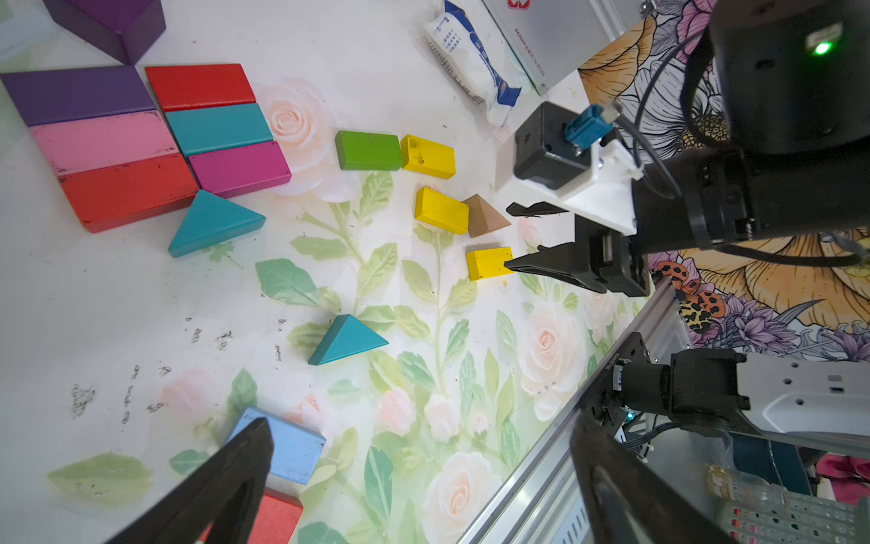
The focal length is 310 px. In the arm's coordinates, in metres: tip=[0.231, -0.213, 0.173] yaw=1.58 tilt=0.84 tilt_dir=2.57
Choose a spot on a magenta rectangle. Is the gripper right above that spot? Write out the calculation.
Magenta rectangle: pixel (237, 171)
Spot straight below the gripper: (309, 373)
Offset right in the image ≈ -0.063 m
Offset up in the image ≈ 0.137 m
Image right, in the arm's axes = (cos(yaw), sin(yaw)) = (cos(1.58), sin(1.58)) = (-0.009, 1.000)
Image up, in the arm's axes = (-sin(yaw), cos(yaw)) = (-1.000, -0.009)
Move = offset right × image right + offset up × image up = -0.063 × (-0.009, 1.000) + 0.137 × (-1.000, -0.009) = (-0.136, -0.064) m
Target = tip + move = (0.231, -0.213) + (-0.136, -0.064) = (0.095, -0.277) m
Distance to move = √((-0.136)² + (-0.064)²) = 0.150 m
Lined up (within 0.02 m)? 0.150 ≥ 0.02, so no
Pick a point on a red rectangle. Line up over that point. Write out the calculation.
Red rectangle: pixel (206, 85)
Spot straight below the gripper: (309, 373)
Offset right in the image ≈ -0.088 m
Offset up in the image ≈ 0.193 m
Image right, in the arm's axes = (cos(yaw), sin(yaw)) = (cos(1.58), sin(1.58)) = (-0.009, 1.000)
Image up, in the arm's axes = (-sin(yaw), cos(yaw)) = (-1.000, -0.009)
Move = offset right × image right + offset up × image up = -0.088 × (-0.009, 1.000) + 0.193 × (-1.000, -0.009) = (-0.192, -0.090) m
Target = tip + move = (0.231, -0.213) + (-0.192, -0.090) = (0.039, -0.303) m
Distance to move = √((-0.192)² + (-0.090)²) = 0.212 m
Lined up before the move (within 0.02 m)? 0.212 ≥ 0.02, so no
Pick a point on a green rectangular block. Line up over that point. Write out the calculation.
Green rectangular block: pixel (367, 152)
Spot straight below the gripper: (309, 373)
Offset right in the image ≈ 0.036 m
Offset up in the image ≈ 0.183 m
Image right, in the arm's axes = (cos(yaw), sin(yaw)) = (cos(1.58), sin(1.58)) = (-0.009, 1.000)
Image up, in the arm's axes = (-sin(yaw), cos(yaw)) = (-1.000, -0.009)
Move = offset right × image right + offset up × image up = 0.036 × (-0.009, 1.000) + 0.183 × (-1.000, -0.009) = (-0.183, 0.034) m
Target = tip + move = (0.231, -0.213) + (-0.183, 0.034) = (0.048, -0.179) m
Distance to move = √((-0.183)² + 0.034²) = 0.186 m
Lined up before the move (within 0.02 m)? 0.186 ≥ 0.02, so no
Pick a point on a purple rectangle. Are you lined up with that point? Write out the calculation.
Purple rectangle: pixel (83, 99)
Spot straight below the gripper: (309, 373)
Offset right in the image ≈ -0.146 m
Offset up in the image ≈ 0.158 m
Image right, in the arm's axes = (cos(yaw), sin(yaw)) = (cos(1.58), sin(1.58)) = (-0.009, 1.000)
Image up, in the arm's axes = (-sin(yaw), cos(yaw)) = (-1.000, -0.009)
Move = offset right × image right + offset up × image up = -0.146 × (-0.009, 1.000) + 0.158 × (-1.000, -0.009) = (-0.157, -0.147) m
Target = tip + move = (0.231, -0.213) + (-0.157, -0.147) = (0.074, -0.360) m
Distance to move = √((-0.157)² + (-0.147)²) = 0.215 m
Lined up (within 0.02 m)? 0.215 ≥ 0.02, so no
